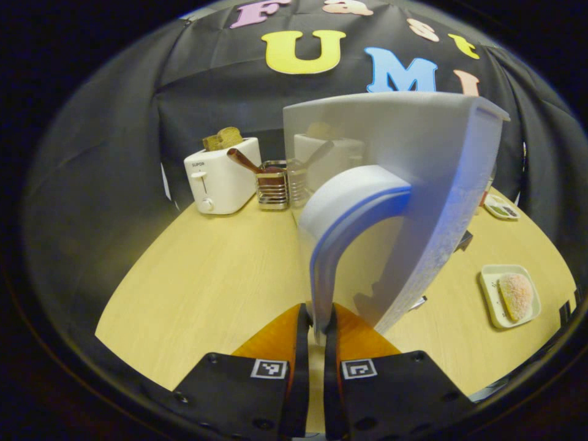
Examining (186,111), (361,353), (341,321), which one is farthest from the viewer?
(186,111)

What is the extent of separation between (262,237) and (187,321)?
0.755ft

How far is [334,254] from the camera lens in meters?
0.066

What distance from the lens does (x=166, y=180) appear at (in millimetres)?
750

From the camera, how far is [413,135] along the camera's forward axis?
0.177 ft

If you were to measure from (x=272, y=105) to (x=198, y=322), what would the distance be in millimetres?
764

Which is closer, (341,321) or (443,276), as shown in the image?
(341,321)

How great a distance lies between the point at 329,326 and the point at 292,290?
0.574ft

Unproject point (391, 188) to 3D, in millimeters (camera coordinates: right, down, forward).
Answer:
(34, -13, 61)

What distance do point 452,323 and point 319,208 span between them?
27.7 centimetres

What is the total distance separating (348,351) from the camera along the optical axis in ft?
0.227

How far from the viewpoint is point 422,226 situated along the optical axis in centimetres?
6.0

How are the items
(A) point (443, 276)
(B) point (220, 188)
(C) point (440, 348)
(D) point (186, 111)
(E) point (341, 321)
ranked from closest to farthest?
1. (E) point (341, 321)
2. (C) point (440, 348)
3. (A) point (443, 276)
4. (B) point (220, 188)
5. (D) point (186, 111)

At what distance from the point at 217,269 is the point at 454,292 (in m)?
0.397

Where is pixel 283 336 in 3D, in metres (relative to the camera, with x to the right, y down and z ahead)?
(-0.008, 0.070, 0.086)

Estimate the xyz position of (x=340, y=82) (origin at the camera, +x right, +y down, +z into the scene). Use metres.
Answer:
(0.157, -0.607, 0.546)

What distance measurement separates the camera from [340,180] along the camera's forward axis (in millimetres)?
70

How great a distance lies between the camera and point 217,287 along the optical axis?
0.899 ft

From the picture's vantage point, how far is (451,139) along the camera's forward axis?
0.128ft

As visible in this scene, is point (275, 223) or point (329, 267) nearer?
point (329, 267)

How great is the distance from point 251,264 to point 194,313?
5.42 inches

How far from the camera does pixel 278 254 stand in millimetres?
333
